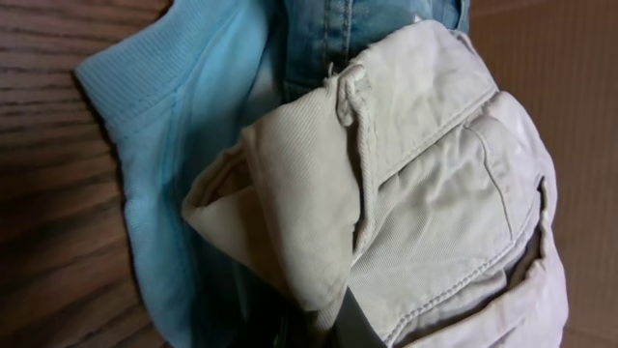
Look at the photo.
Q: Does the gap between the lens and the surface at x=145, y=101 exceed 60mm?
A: Yes
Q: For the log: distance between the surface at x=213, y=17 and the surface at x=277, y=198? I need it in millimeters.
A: 70mm
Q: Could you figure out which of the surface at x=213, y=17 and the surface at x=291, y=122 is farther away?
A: The surface at x=213, y=17
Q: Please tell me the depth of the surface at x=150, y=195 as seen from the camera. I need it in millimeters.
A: 96mm
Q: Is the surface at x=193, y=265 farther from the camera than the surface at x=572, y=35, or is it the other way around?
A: The surface at x=572, y=35
